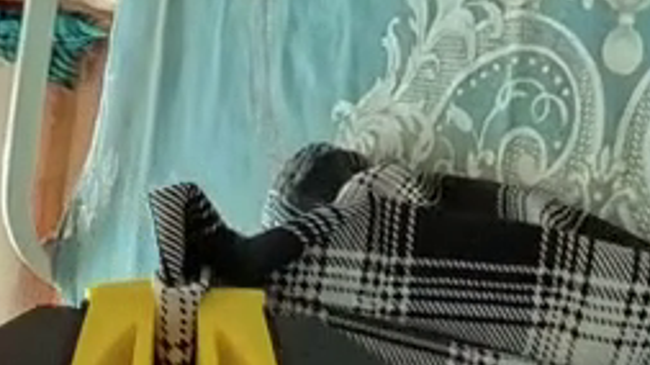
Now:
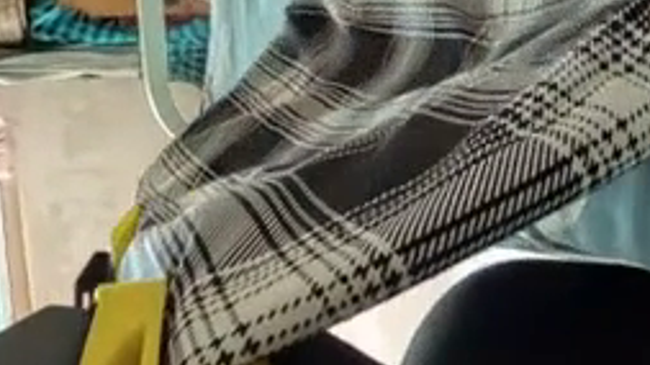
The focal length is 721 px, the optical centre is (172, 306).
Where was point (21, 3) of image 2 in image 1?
out of view
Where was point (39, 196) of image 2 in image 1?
out of view
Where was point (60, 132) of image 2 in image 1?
out of view
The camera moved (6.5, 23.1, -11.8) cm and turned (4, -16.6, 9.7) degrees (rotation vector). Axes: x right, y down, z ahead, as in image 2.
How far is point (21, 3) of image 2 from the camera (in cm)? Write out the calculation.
Same point in image 1: out of view, so can't triangulate
Depth by eye ≈ 210.3 cm
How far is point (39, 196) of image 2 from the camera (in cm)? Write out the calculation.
Same point in image 1: out of view, so can't triangulate
Depth by eye ≈ 297.9 cm
